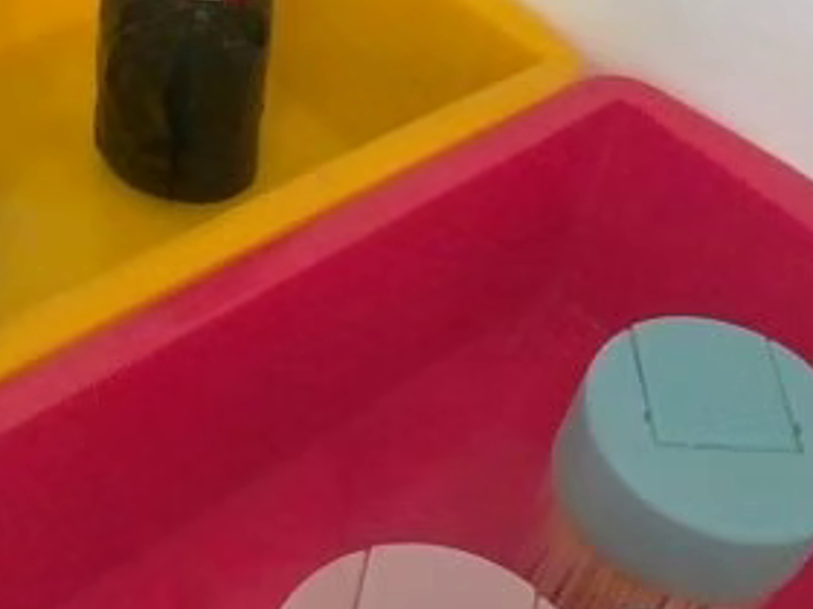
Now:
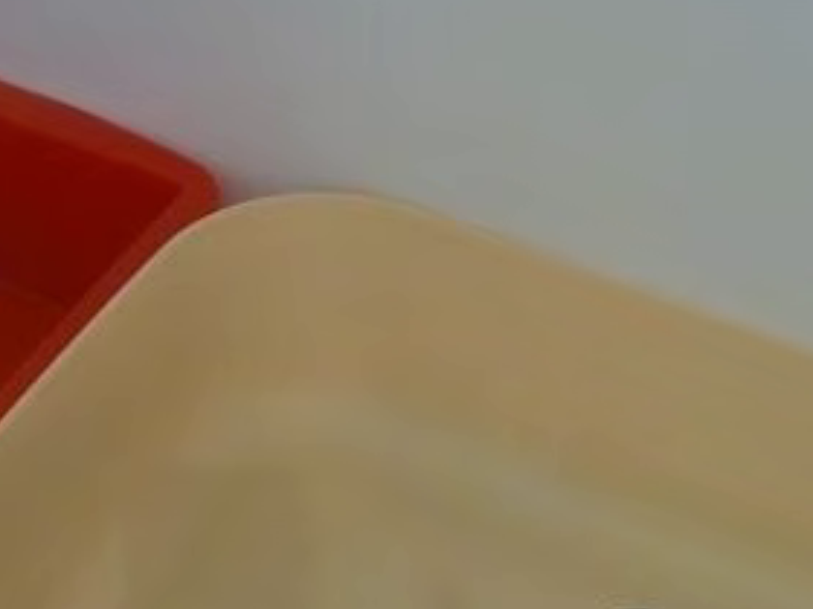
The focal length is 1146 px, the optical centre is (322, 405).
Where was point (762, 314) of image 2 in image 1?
out of view
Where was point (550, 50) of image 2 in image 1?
out of view
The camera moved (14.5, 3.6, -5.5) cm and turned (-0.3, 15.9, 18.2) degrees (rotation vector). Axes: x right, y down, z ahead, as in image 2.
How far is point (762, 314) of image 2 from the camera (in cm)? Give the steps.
Same point in image 1: out of view, so can't triangulate
Estimated depth ≈ 28.5 cm
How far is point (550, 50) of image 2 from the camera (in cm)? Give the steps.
Same point in image 1: out of view, so can't triangulate
Estimated depth ≈ 26.5 cm
